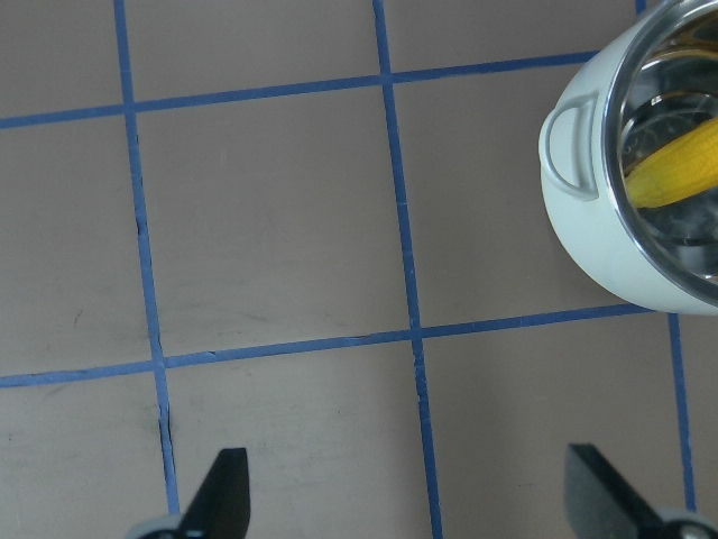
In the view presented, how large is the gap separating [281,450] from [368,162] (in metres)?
0.277

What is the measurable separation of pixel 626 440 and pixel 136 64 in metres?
0.570

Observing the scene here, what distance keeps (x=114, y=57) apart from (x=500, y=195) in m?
0.377

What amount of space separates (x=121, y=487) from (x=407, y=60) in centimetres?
47.4

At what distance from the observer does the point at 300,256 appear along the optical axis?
0.477 metres

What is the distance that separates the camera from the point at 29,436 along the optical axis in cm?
47.5

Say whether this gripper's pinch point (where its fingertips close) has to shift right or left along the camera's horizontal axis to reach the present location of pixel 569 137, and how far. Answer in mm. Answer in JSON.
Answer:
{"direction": "right", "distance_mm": 135}

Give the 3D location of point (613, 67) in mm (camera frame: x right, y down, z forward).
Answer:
(169, -136, 351)

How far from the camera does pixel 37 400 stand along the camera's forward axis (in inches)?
18.71

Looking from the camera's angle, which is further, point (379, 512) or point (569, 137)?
point (379, 512)

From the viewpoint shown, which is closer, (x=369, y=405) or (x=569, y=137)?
(x=569, y=137)

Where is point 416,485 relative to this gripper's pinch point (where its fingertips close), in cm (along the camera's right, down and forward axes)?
(3.7, 14.2, 31.8)

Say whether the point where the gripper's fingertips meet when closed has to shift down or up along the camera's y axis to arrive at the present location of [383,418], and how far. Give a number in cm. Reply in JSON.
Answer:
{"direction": "down", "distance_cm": 7.9}

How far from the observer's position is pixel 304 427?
0.477 metres

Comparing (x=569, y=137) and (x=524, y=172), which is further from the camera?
(x=524, y=172)

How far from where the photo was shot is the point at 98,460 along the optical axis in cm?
47.6

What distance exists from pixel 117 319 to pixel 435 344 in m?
0.293

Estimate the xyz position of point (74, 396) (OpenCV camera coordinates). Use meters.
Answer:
(-0.266, 0.118, 0.476)

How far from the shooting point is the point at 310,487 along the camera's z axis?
0.478 meters

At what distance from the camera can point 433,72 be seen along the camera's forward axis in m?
0.478

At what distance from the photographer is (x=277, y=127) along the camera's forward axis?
0.477m

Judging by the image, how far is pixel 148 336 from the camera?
0.476 metres

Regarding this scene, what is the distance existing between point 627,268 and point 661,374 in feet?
0.540

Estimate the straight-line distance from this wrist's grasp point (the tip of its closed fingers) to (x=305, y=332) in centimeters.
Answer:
32.3

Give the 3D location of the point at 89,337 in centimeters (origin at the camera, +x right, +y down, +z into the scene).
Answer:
(-25.2, 6.3, 47.6)
